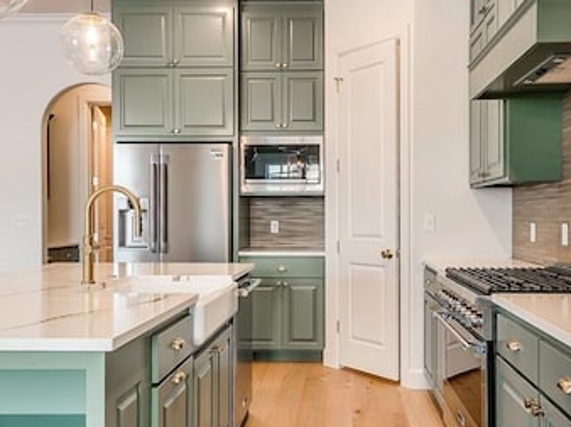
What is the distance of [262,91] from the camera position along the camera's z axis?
4.62 meters

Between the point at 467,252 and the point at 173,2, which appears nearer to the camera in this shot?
the point at 467,252

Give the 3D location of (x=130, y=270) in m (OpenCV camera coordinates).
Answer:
(-0.80, 0.30, 2.99)

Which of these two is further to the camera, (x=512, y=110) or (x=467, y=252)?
(x=467, y=252)

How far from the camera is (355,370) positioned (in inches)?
163

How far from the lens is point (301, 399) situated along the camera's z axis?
3607 mm

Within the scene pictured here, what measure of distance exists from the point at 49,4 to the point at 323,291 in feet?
11.3

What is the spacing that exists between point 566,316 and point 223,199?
329 centimetres

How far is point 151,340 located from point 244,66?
342 centimetres

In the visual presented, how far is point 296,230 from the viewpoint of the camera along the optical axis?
4.98 m

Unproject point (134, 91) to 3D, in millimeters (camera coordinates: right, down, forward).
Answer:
(-1216, -988, 4643)

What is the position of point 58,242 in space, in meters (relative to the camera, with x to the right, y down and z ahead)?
(-2.36, 0.30, 6.02)

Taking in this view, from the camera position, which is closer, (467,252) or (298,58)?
(467,252)

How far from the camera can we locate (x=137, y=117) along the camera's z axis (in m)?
4.65

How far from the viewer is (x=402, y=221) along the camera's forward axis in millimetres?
3790

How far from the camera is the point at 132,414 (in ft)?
4.86

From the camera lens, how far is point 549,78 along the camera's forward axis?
2.42 meters

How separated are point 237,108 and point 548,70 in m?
2.78

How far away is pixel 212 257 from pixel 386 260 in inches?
56.2

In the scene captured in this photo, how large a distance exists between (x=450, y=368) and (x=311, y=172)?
2274mm

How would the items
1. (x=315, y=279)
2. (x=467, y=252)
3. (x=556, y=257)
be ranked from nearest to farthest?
(x=556, y=257) < (x=467, y=252) < (x=315, y=279)

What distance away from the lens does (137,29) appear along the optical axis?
4.63 metres

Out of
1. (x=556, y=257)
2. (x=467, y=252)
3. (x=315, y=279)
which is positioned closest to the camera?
(x=556, y=257)
